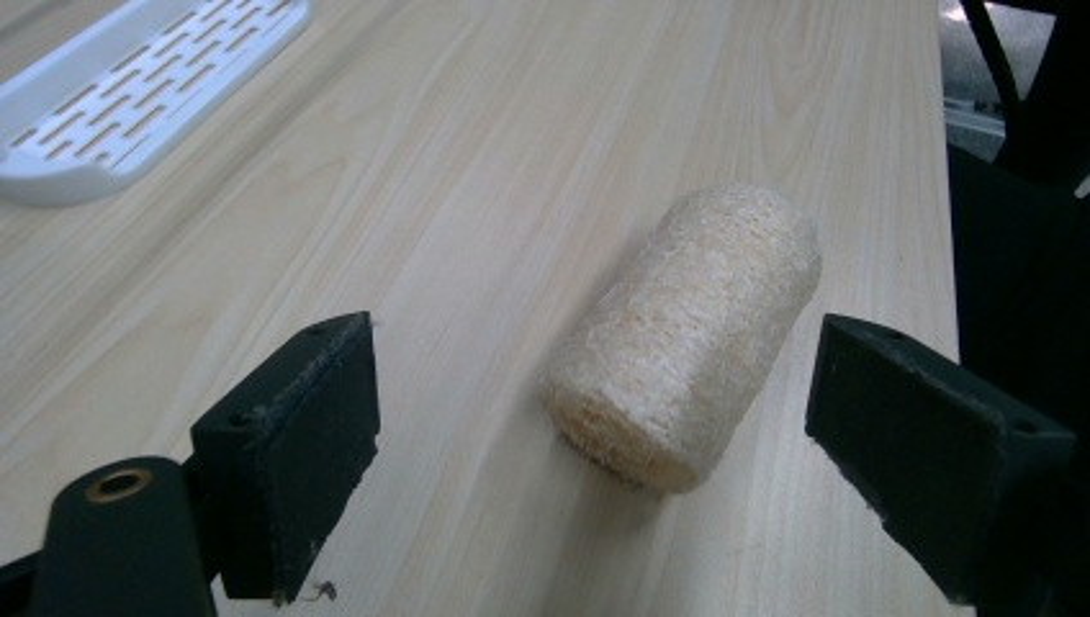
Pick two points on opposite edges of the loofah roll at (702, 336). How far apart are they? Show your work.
Actual span ≈ 4.5 cm
Edge pixels: (615, 285), (767, 375)
Span in pixels = √((767 - 615)² + (375 - 285)²) = 177 px
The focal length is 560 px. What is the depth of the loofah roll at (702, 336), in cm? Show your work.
Depth = focal length × actual span / span in pixels = 560 × 4.5 / 177 = 14.2 cm
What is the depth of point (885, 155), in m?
0.236
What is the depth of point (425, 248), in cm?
20.2
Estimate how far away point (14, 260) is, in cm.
19.3
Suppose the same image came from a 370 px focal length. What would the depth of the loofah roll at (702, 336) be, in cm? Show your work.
Depth = focal length × actual span / span in pixels = 370 × 4.5 / 177 = 9.4 cm
